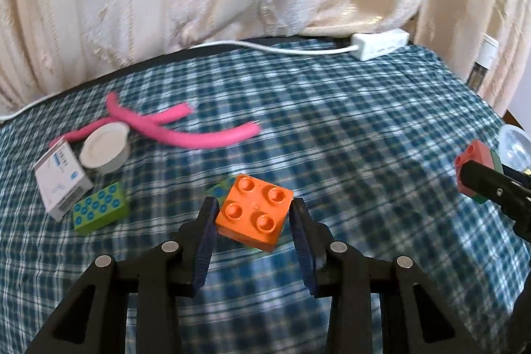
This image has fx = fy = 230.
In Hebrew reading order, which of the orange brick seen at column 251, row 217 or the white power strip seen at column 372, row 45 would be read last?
the orange brick
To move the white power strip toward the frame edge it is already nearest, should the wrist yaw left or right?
left
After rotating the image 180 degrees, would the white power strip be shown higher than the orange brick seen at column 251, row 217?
no
